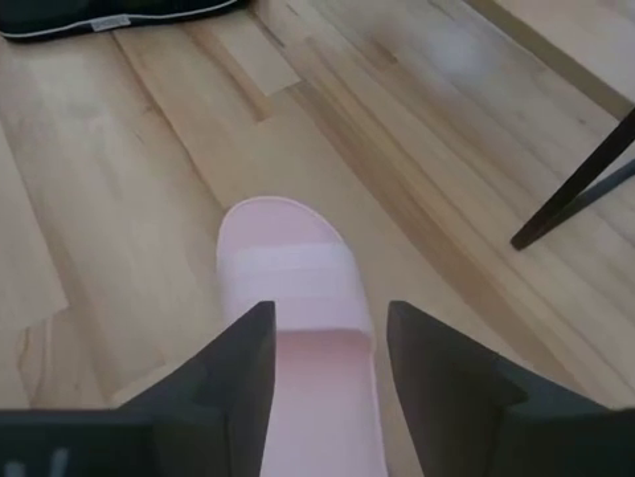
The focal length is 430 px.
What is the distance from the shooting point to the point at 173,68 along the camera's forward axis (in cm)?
43.4

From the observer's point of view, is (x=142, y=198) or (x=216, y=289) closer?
(x=216, y=289)

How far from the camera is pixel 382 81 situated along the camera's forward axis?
0.427 metres

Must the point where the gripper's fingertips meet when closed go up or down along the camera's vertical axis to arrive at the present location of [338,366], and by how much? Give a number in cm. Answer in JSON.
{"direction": "down", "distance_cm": 6.7}

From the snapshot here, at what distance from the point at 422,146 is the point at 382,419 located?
0.233 metres

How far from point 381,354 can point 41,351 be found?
0.243 metres

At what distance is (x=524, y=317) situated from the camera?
315mm

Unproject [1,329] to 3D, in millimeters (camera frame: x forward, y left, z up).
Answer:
(304, 234, -67)

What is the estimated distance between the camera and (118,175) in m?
0.370

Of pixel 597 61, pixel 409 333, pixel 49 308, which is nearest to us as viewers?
pixel 409 333

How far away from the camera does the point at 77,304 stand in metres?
0.314

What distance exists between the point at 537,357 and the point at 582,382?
0.031m

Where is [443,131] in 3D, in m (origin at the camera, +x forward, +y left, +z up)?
(0.397, -0.115, 0.097)

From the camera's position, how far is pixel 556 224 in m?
0.349

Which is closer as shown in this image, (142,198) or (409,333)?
(409,333)

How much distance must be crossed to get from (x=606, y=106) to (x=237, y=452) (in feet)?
0.852

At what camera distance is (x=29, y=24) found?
439mm

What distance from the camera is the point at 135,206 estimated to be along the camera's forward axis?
1.166ft

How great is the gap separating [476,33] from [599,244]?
0.840ft

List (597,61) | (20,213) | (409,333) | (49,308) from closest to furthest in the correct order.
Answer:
(409,333) < (597,61) < (49,308) < (20,213)

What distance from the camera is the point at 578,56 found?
232 mm

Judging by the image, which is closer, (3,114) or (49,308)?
(49,308)

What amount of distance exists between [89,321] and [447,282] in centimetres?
26.9

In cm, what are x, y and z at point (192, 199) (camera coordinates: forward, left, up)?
(36.0, 10.6, 3.3)

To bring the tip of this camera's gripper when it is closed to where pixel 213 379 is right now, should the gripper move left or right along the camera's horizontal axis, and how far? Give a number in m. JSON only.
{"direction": "left", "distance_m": 0.021}

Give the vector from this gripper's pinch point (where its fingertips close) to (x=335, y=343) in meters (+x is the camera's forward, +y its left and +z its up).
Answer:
(0.185, -0.006, -0.053)

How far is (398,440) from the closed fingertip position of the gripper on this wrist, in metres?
0.204
